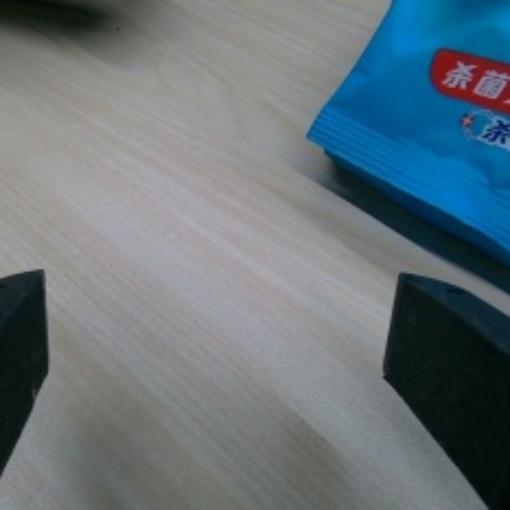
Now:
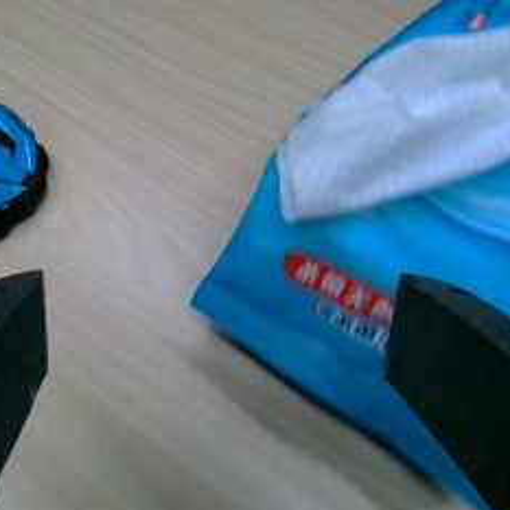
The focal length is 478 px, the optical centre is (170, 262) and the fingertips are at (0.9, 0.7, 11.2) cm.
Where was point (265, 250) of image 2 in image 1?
[408, 55]
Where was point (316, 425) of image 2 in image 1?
[431, 263]
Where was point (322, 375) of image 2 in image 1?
[465, 201]
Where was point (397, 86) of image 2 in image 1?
out of view
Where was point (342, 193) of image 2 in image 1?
out of view
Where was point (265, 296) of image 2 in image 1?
[400, 116]
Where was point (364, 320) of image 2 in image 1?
out of view
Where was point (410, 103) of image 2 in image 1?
out of view
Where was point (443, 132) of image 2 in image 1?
out of view
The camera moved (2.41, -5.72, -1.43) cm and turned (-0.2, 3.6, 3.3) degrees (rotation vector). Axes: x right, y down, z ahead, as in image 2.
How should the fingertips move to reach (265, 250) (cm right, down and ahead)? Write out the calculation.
Match in image 1: (408, 55)
Lens distortion: small
Corrected for the turn = (408, 55) rotated by (0.2, -3.6, -3.3) degrees = (360, 47)
Parallax in y = 47 - 250 = -203 px
Pixels from centre = 47 - 262 = -215 px
Depth = (focal length * move down - pixels from centre * move ahead) / parallax = (478 * (-5.72) - (-215) * (-1.43)) / (-203) = (-2734.16 - 307.45) / (-203) = -3041.61 / (-203) = 15.0 cm
Right of the camera = (x - centre x) * depth / focal length = (265 - 170) * 15.0 / 478 = 3.0 cm
Down from the camera = (y - centre y) * depth / focal length = (250 - 262) * 15.0 / 478 = -0.4 cm
Offset = (right, down, depth) - fingertips = (3.0, -0.4, 15.0) - (0.9, 0.7, 11.2) = (2.1, -1.1, 3.8) cm
If I closed now, would that point be between the fingertips? no
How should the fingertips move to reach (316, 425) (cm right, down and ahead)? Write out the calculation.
Match in image 1: (431, 263)
Lens distortion: small
Corrected for the turn = (431, 263) rotated by (0.2, -3.6, -3.3) degrees = (393, 248)
Parallax in y = 248 - 425 = -177 px
Pixels from centre = 248 - 262 = -14 px
Depth = (focal length * move down - pixels from centre * move ahead) / parallax = (478 * (-5.72) - (-14) * (-1.43)) / (-177) = (-2734.16 - 20.02) / (-177) = -2754.18 / (-177) = 15.6 cm
Right of the camera = (x - centre x) * depth / focal length = (316 - 170) * 15.6 / 478 = 4.8 cm
Down from the camera = (y - centre y) * depth / focal length = (425 - 262) * 15.6 / 478 = 5.3 cm
Offset = (right, down, depth) - fingertips = (4.8, 5.3, 15.6) - (0.9, 0.7, 11.2) = (3.9, 4.6, 4.4) cm
If I closed now, would that point be between the fingertips? no
